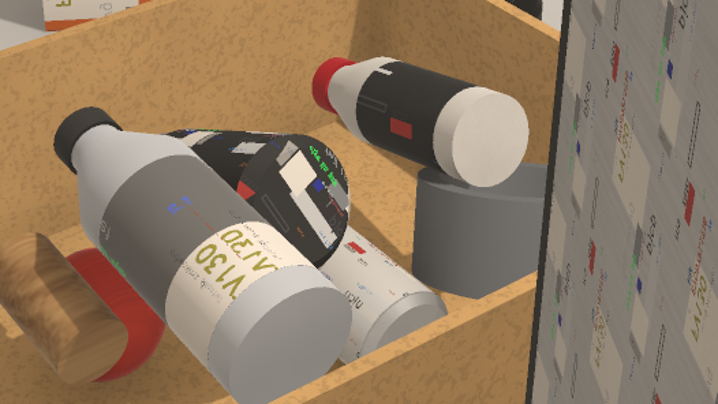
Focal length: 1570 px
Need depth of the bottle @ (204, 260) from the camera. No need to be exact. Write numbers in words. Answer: six hundred nineteen millimetres
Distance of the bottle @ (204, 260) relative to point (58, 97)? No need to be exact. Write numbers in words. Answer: two hundred twenty-eight millimetres
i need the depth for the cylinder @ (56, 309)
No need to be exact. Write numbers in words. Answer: six hundred seventy-four millimetres
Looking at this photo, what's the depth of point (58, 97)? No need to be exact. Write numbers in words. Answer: eight hundred eleven millimetres
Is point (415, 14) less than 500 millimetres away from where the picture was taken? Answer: no
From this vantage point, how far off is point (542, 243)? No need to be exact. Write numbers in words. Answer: four hundred fifty millimetres
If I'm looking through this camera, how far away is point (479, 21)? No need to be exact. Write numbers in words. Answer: eight hundred forty-three millimetres
